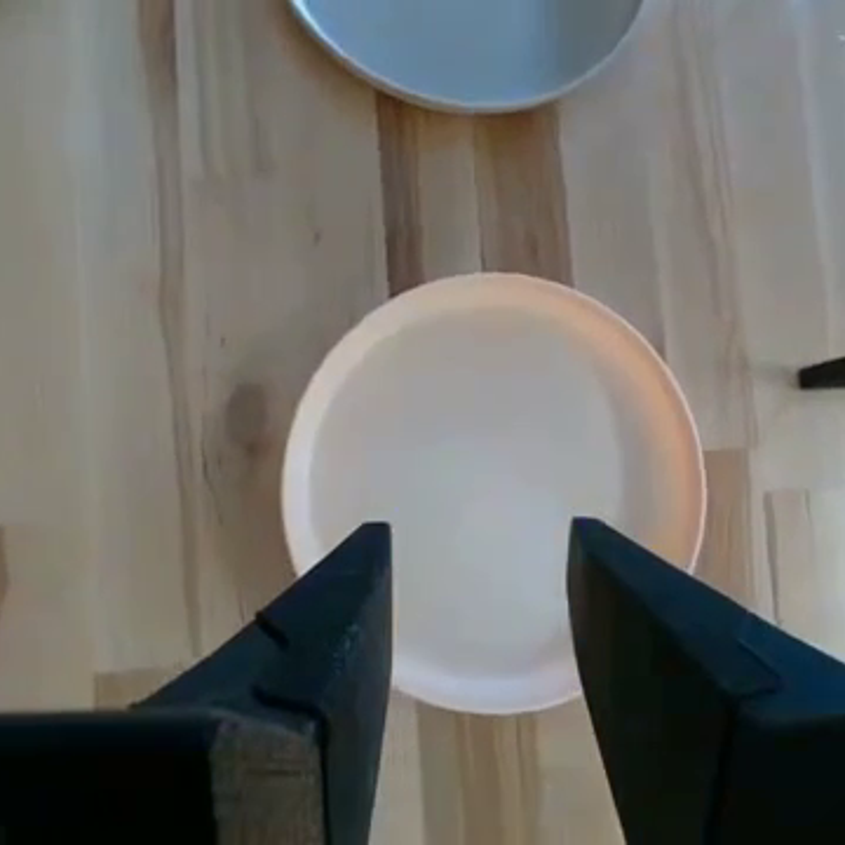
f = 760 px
- how far sideways is the peach plate at column 487, row 489 from the tool tip
- Right: 22 mm
- Quick check: fingertips to the peach plate at column 487, row 489, along the approach axis, how far?
- Approximately 215 mm
